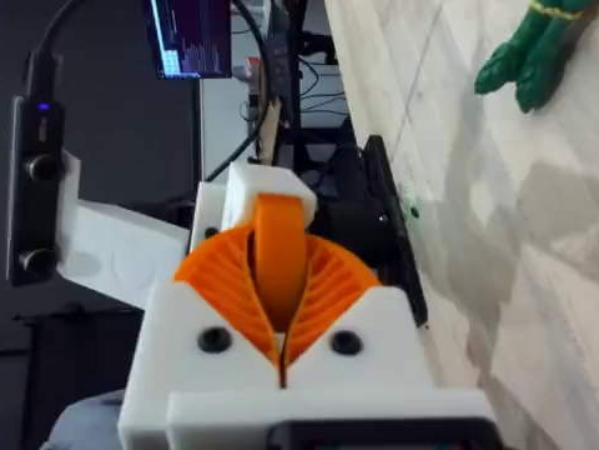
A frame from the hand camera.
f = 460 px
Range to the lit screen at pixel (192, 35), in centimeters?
Its depth is about 205.3 cm.
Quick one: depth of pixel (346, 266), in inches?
Approximately 6.8 in.
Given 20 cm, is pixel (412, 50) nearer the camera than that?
no
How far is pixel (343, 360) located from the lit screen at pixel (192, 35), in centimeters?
I get 218.1 cm.
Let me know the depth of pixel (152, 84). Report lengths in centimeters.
About 284.5 cm.
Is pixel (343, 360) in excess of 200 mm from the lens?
no
